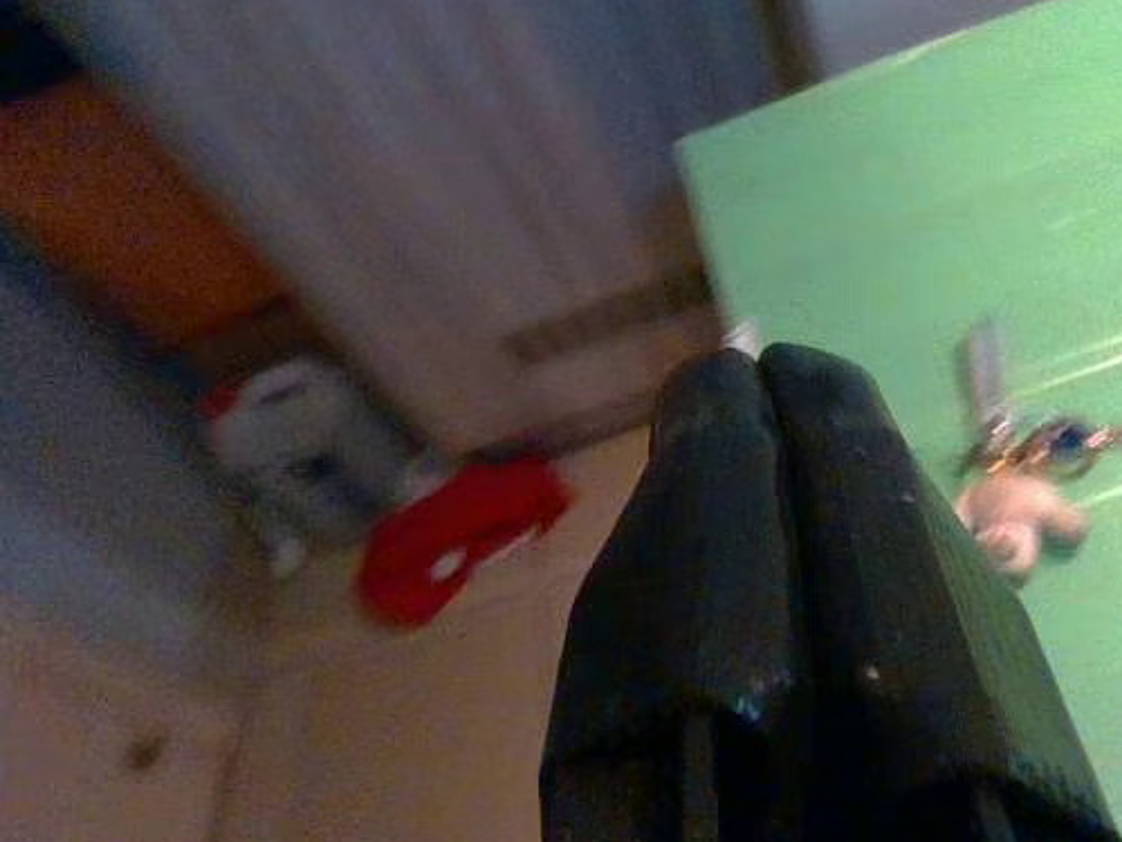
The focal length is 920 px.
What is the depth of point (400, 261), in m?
0.84
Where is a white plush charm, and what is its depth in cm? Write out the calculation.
Location: (1013, 513)
Edge pixels: (992, 472), (1043, 546)
Size in pixels = √((1043 - 992)² + (546 - 472)²) = 90 px
Physical size ≈ 3.0 cm
Depth = focal length · physical size / size in pixels = 920 · 3.0 / 90 = 30.7 cm
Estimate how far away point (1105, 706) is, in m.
0.29
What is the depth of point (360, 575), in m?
1.00
